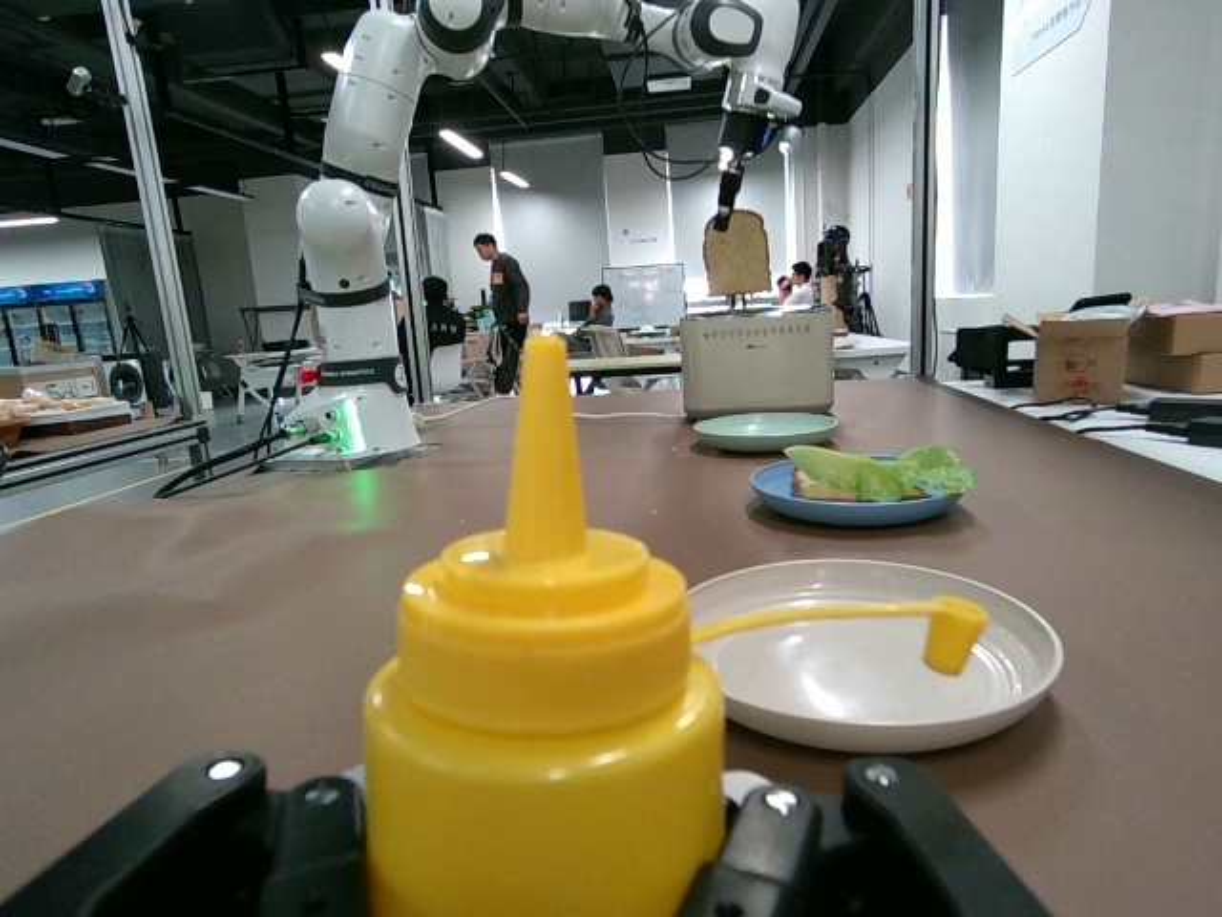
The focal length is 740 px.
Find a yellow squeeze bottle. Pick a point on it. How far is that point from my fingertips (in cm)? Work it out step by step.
Where the fingertips would meet: pixel (567, 731), depth: about 16.4 cm
Yellow squeeze bottle: pixel (545, 711), depth: about 8.9 cm
Forward = object depth - fingertip depth = 8.9 - 16.4 = -7.5 cm
Right of the fingertips: about 0.2 cm
Down from the fingertips: about -3.0 cm
Straight-line distance = sqrt(forward^2 + right^2 + down^2) = sqrt((-7.5)^2 + 0.2^2 + (-3.0)^2) = 8.1 cm
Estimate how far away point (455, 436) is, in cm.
126.4
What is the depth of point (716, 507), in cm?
72.7
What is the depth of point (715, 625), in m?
0.408
